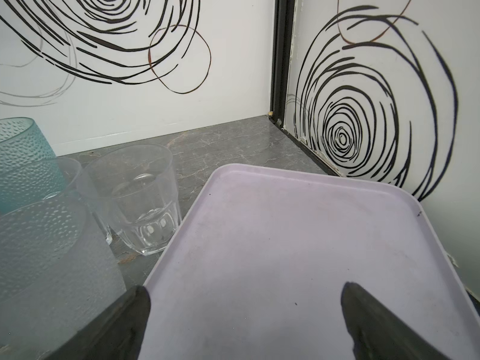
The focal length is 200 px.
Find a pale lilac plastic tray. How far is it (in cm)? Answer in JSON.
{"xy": [279, 234], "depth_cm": 23.6}
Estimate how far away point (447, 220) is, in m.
0.233
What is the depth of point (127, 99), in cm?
41.6
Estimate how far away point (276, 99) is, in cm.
49.7
